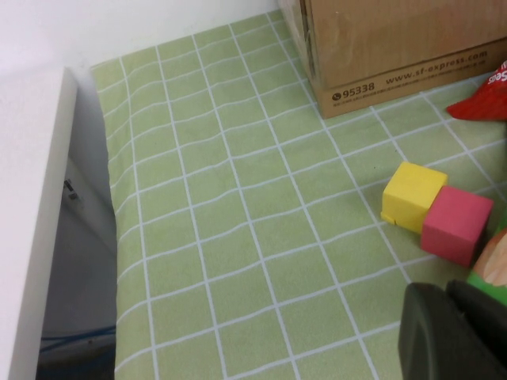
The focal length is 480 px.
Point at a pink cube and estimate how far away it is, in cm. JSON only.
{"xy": [455, 223], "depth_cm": 33.0}
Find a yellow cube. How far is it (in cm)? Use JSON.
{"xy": [410, 191], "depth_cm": 35.4}
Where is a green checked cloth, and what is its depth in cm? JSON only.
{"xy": [263, 269], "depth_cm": 37.7}
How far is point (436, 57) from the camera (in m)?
0.430
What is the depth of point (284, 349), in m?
0.335
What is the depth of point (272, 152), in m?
0.454
